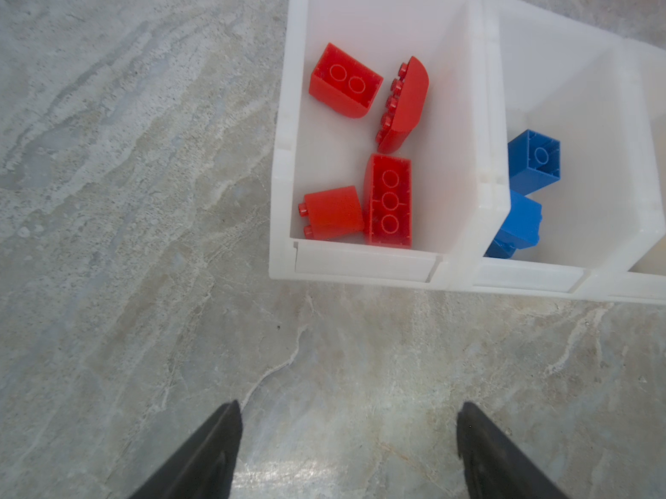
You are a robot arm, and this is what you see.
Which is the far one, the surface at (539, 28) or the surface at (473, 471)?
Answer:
The surface at (539, 28)
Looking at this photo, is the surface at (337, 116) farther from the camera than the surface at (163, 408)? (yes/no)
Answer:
Yes
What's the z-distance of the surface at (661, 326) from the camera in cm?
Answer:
Approximately 25.5 centimetres
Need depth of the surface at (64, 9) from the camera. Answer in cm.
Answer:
Approximately 21.1 centimetres
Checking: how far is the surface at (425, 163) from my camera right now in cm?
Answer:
Approximately 21.8 centimetres
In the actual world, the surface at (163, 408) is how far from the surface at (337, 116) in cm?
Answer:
Approximately 22.4 centimetres
